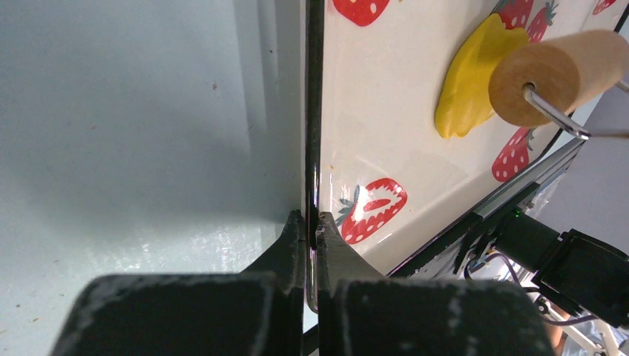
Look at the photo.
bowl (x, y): Not found
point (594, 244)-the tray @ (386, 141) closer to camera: The tray @ (386, 141)
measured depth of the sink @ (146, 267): Not in view
